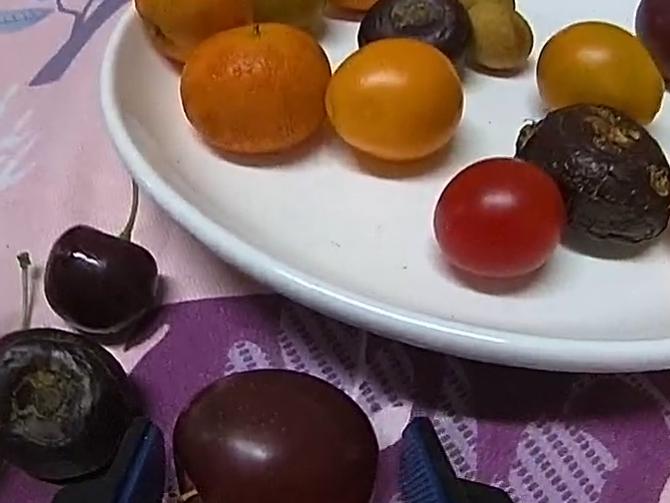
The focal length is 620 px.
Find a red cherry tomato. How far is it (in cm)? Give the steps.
Location: (500, 212)
Edges: (499, 157), (499, 278)
Span in the image = 278 − 157 = 121 px
Real span ≈ 2.7 cm
Distance = focal length × real span ÷ span in the image = 620 × 2.7 ÷ 121 = 13.8 cm
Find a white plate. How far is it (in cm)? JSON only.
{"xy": [332, 234], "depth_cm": 16.1}
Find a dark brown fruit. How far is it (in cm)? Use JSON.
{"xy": [606, 162], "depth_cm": 13.8}
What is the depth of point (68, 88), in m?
0.232
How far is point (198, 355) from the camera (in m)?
0.152
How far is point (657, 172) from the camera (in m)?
0.135
